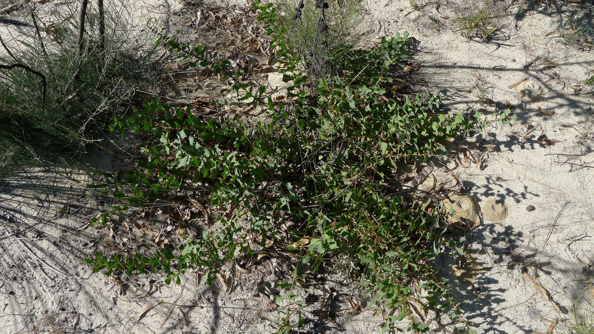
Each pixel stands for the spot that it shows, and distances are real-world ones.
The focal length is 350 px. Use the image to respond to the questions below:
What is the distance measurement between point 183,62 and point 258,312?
2307 millimetres

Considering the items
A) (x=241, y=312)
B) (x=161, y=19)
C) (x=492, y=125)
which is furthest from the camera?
(x=161, y=19)

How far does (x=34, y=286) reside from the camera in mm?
2531

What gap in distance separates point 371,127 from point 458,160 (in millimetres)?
802

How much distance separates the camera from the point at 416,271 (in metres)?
2.40

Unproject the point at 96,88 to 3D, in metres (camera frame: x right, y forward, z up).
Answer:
(-1.61, 2.81, 0.63)

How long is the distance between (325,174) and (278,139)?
410mm

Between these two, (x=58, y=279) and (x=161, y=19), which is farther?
(x=161, y=19)

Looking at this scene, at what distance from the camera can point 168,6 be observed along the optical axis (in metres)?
3.56

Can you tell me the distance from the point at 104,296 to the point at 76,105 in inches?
57.0

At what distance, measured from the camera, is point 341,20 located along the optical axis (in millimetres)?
2988

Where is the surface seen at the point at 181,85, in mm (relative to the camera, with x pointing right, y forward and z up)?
(-1046, 3186, 742)

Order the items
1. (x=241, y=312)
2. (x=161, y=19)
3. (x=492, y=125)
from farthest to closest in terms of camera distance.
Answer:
(x=161, y=19) > (x=492, y=125) > (x=241, y=312)

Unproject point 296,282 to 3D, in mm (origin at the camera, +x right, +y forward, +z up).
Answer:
(-6, 2375, -782)

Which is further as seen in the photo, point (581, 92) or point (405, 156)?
point (581, 92)

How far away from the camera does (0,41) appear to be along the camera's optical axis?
9.04ft

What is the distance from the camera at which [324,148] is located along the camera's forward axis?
103 inches

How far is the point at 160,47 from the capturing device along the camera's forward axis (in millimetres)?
3297

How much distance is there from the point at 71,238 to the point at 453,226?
2.83 meters

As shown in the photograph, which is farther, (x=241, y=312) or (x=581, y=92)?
(x=581, y=92)

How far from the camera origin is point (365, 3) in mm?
3514

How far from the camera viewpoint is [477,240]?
2.53 meters

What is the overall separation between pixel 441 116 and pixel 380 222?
86 centimetres
